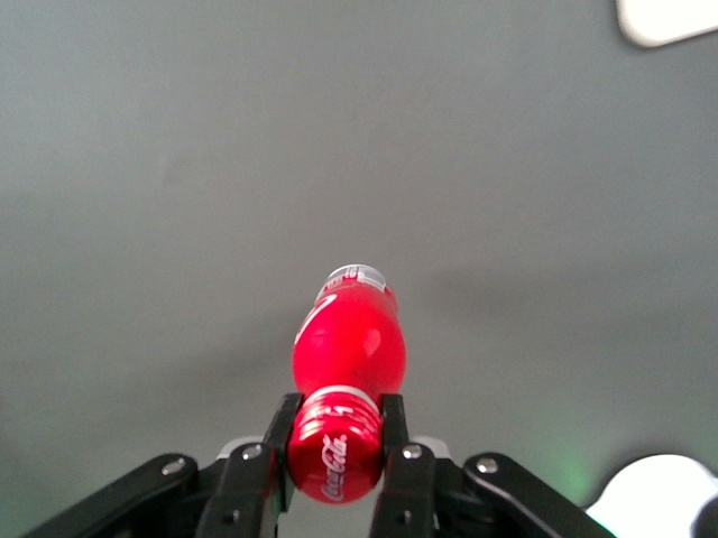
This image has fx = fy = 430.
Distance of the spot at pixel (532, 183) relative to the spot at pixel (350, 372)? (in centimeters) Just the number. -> 36.3
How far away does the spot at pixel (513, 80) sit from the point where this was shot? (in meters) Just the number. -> 0.416
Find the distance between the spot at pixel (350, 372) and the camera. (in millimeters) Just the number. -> 147
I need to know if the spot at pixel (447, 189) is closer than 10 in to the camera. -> no
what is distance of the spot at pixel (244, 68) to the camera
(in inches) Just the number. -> 15.8
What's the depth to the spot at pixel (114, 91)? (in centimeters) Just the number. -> 40.1
